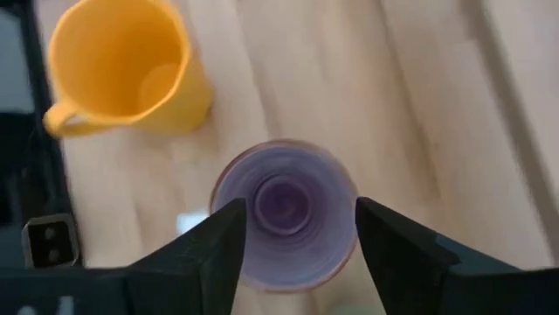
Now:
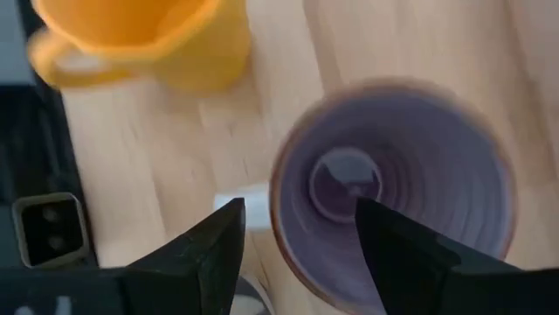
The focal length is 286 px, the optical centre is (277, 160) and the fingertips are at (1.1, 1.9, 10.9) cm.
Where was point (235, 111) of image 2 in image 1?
[198, 149]
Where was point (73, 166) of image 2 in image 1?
[66, 194]
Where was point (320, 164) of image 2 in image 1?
[263, 189]
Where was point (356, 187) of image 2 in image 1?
[291, 208]
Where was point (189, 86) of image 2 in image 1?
[163, 131]
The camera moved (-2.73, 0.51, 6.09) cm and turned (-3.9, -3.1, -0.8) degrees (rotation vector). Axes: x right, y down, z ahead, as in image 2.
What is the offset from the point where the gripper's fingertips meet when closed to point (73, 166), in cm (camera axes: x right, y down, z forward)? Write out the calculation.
Same point in image 1: (66, 194)
Lens distortion: small, but the shift is too small to rely on once the turn is undone
Estimated depth: about 21.4 cm
Right of the camera = (x - centre x) * depth / focal length = (73 - 277) * 21.4 / 286 = -15.3 cm
Down from the camera = (y - centre y) * depth / focal length = (166 - 160) * 21.4 / 286 = 0.4 cm
From the fingertips = (right, down, depth) - fingertips = (-15.3, 0.4, 21.4) - (1.1, 1.9, 10.9) = (-16.4, -1.5, 10.5) cm
Between the fingers? no
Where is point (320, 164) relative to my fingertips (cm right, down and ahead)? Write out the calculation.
Same point in image 1: (263, 189)
Lens distortion: small
Corrected for the turn = (263, 189) rotated by (3.9, 3.1, 0.8) degrees = (278, 169)
Parallax in x = 278 - 320 = -42 px
Pixels from centre = 278 - 277 = 1 px
Depth = (focal length * move right - pixels from centre * move ahead) / parallax = (286 * (-2.73) - 1 * 6.09) / (-42) = (-780.78 - 6.09) / (-42) = -786.87 / (-42) = 18.7 cm
Right of the camera = (x - centre x) * depth / focal length = (320 - 277) * 18.7 / 286 = 2.8 cm
Down from the camera = (y - centre y) * depth / focal length = (164 - 160) * 18.7 / 286 = 0.3 cm
From the fingertips = (right, down, depth) - fingertips = (2.8, 0.3, 18.7) - (1.1, 1.9, 10.9) = (1.7, -1.6, 7.8) cm
Between the fingers? no
